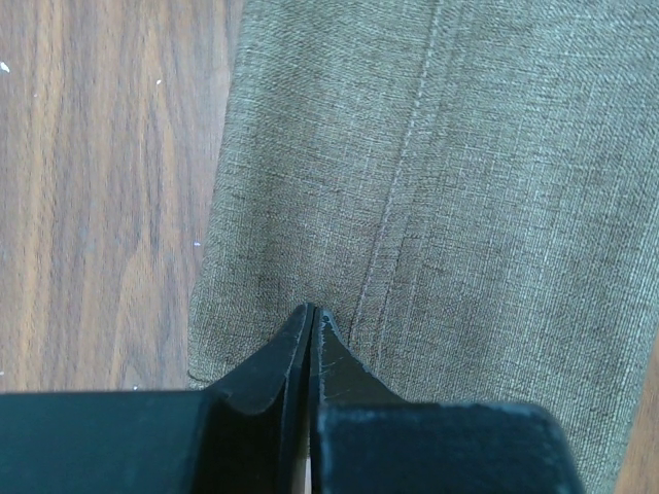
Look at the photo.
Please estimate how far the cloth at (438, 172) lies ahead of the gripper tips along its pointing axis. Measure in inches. 1.2 inches.
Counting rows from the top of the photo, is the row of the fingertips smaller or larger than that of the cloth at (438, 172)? Larger.
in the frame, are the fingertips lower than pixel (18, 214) Yes.
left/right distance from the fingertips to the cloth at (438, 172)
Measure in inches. Right: 1.7 inches.
